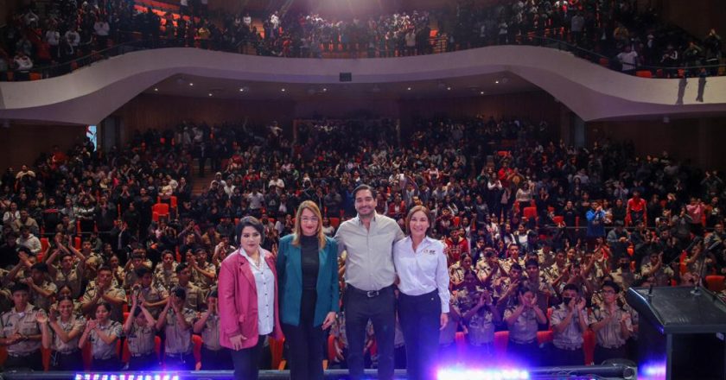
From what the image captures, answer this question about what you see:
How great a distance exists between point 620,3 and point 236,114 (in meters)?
14.0

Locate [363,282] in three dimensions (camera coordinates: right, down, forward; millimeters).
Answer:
(3, 624, 3914)

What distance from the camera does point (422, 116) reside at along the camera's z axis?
23.2 metres

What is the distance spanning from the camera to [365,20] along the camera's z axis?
2042cm

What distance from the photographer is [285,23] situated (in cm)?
1848

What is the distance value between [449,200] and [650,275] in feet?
16.9

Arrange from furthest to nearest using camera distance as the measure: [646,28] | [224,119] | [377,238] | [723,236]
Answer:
[224,119] > [646,28] > [723,236] > [377,238]

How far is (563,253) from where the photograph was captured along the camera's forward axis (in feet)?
27.1

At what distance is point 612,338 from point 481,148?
38.1 feet

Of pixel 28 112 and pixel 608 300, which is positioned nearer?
pixel 608 300

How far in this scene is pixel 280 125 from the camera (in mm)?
23578

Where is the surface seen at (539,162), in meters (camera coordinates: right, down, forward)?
(4.32, -0.66, 14.23)

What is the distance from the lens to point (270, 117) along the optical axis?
23359 millimetres

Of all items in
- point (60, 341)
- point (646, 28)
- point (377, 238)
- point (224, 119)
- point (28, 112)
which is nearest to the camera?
point (377, 238)

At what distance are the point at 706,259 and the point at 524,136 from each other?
976cm

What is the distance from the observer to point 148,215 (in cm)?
1112

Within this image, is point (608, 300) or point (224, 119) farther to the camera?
point (224, 119)

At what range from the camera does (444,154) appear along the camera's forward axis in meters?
16.4

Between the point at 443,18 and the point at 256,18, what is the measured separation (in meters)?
7.80

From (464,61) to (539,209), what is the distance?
601 cm

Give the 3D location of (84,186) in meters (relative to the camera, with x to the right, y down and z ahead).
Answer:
(-5.66, -0.08, 11.83)

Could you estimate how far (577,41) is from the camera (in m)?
13.8

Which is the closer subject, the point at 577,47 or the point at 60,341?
the point at 60,341
